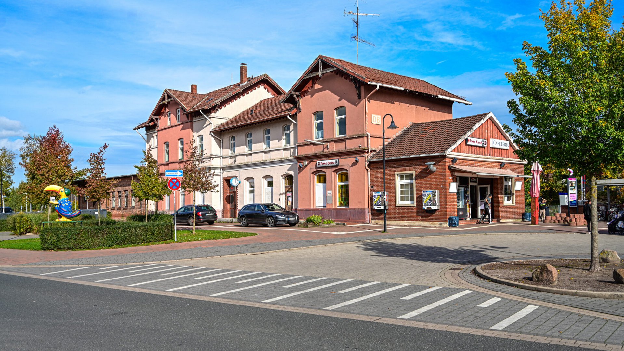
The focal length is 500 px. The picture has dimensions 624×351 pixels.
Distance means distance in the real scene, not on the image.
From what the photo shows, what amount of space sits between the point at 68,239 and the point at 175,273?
772 cm

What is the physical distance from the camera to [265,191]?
3584 cm

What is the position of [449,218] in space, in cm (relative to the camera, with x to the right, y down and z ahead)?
(683, 213, 2491)

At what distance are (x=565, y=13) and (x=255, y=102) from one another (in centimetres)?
3194

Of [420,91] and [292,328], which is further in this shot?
[420,91]

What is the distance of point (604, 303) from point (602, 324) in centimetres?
142

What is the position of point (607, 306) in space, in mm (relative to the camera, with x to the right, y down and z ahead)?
(4258, 1882, 7207)

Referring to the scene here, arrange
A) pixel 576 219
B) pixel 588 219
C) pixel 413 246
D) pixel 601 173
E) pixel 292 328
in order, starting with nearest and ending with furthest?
pixel 292 328, pixel 601 173, pixel 413 246, pixel 588 219, pixel 576 219

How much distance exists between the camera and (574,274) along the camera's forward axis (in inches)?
378

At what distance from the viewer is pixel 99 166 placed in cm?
2522

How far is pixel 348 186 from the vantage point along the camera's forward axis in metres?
29.6

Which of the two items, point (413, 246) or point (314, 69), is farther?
point (314, 69)

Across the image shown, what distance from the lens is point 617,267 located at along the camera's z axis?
405 inches

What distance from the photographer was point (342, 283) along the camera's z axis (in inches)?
380

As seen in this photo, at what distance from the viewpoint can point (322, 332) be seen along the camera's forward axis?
5965 millimetres

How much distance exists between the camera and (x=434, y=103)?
3281 centimetres

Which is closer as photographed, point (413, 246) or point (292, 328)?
point (292, 328)

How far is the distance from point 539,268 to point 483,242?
8886mm

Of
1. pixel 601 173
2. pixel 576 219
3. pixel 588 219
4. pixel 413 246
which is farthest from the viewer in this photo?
pixel 576 219

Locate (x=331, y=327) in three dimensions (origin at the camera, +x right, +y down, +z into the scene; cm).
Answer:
(24, 189, 622)

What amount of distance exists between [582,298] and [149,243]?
15076mm

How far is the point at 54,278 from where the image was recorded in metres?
11.3

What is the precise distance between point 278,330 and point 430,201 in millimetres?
20340
